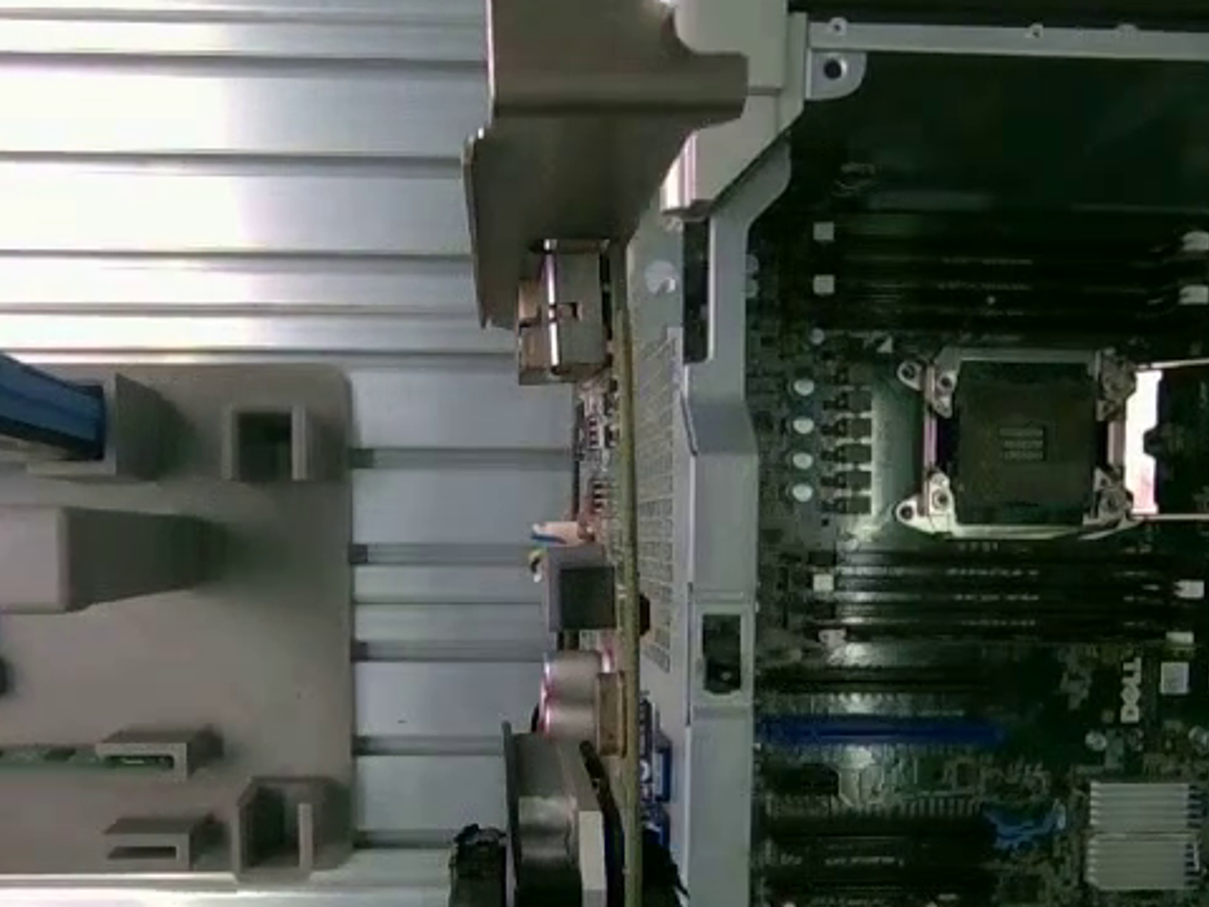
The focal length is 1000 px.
- Is the CPU socket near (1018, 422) narrow enough for the fingers, given they open to 3 cm?
- No
- To move the motherboard near (1041, 686) onto the spot where the CPU socket near (1018, 422) is, which way and how far in camera left/right, up/down and forward/back? No need to be exact.
- Left by 1 cm, up by 11 cm, back by 1 cm
